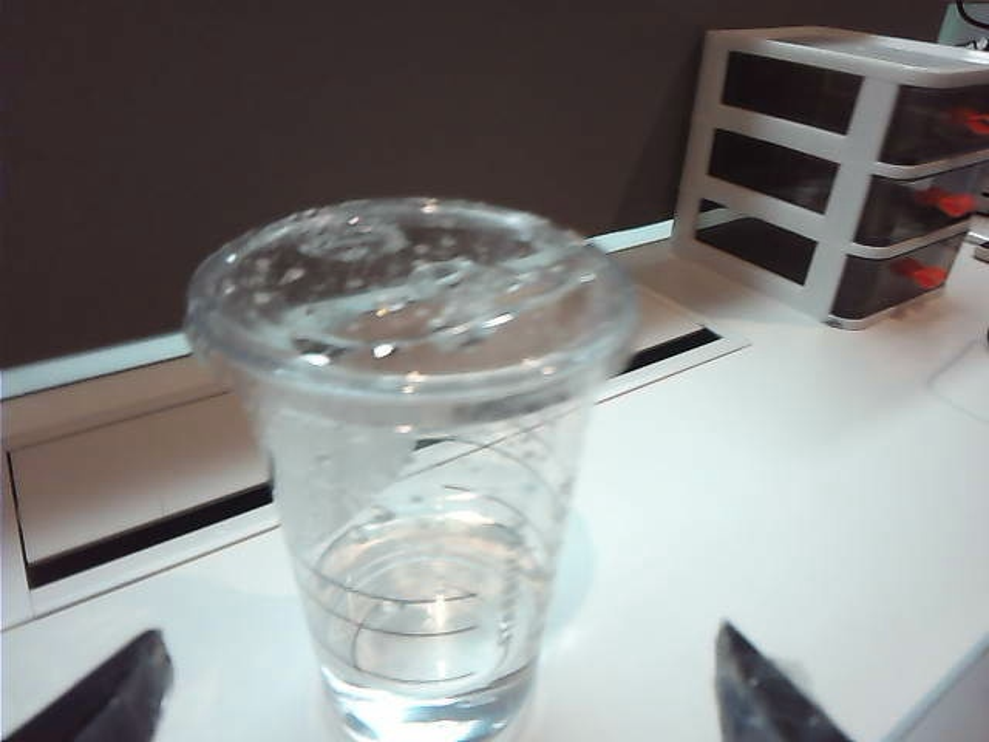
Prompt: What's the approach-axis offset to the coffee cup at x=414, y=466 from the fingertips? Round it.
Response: roughly 4 centimeters

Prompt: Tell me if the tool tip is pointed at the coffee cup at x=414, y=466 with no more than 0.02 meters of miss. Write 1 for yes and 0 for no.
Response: 1

